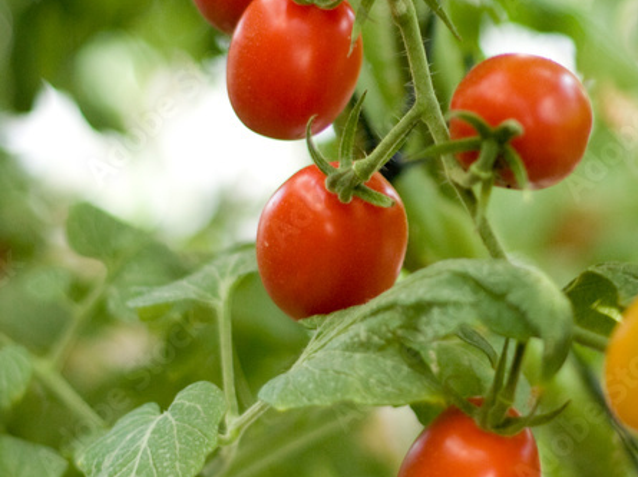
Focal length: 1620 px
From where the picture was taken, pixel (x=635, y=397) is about 30.0 centimetres away.
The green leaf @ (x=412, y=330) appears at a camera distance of 29.3 centimetres.
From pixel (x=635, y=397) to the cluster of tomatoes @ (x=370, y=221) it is 6.8 centimetres.
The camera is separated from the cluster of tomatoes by 33.1 centimetres.
